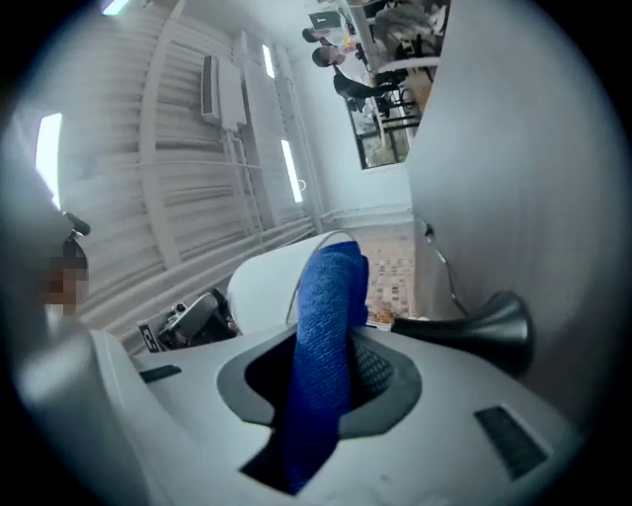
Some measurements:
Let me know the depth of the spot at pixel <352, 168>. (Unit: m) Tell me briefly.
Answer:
That's 3.26 m.
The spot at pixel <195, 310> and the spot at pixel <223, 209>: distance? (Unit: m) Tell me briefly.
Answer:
I get 2.30 m.
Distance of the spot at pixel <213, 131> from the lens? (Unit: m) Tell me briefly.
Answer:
It's roughly 1.67 m from the lens.
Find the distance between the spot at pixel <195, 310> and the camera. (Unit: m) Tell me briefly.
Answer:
Somewhere near 0.16 m.
